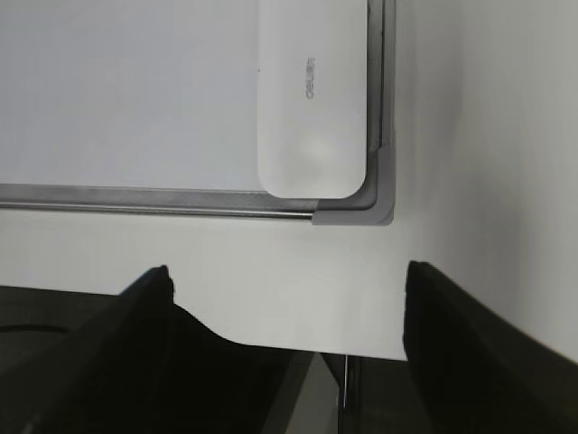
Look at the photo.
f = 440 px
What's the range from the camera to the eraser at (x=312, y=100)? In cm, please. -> ~27.5 centimeters
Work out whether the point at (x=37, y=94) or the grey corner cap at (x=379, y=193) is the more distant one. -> the point at (x=37, y=94)
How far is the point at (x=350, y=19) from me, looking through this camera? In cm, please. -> ~27.7 centimeters
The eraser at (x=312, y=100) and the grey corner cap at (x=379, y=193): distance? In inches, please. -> ~2.8 inches
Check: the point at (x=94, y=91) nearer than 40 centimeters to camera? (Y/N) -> Y
